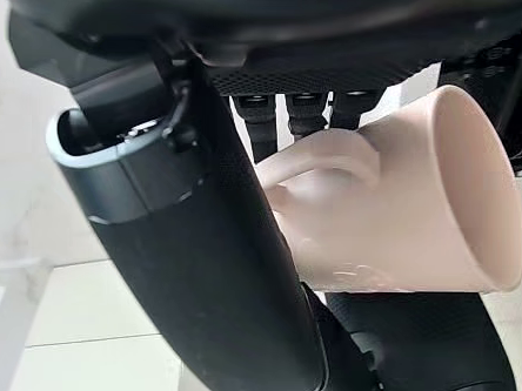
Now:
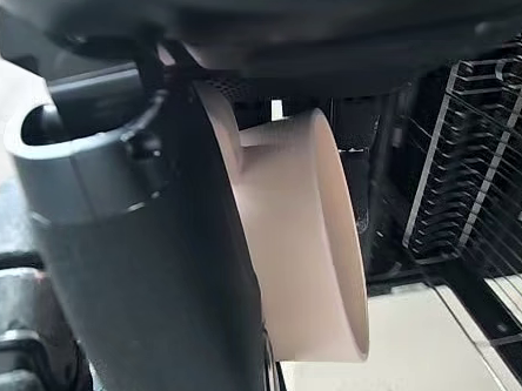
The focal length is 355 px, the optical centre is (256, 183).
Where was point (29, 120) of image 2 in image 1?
on the gripper
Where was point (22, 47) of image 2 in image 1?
on the gripper
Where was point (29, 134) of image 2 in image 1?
on the gripper
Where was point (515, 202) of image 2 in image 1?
out of view
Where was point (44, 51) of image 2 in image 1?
on the gripper
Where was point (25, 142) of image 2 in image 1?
on the gripper
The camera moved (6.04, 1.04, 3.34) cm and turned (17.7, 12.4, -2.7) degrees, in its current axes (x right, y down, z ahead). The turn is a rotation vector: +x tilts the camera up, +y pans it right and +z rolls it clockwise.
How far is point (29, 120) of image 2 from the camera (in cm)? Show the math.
Same point in image 1: it moves with the camera, so can't triangulate
Depth by eye ≈ 6.7 cm
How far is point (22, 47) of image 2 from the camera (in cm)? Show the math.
Same point in image 1: it moves with the camera, so can't triangulate
Depth by eye ≈ 6.2 cm
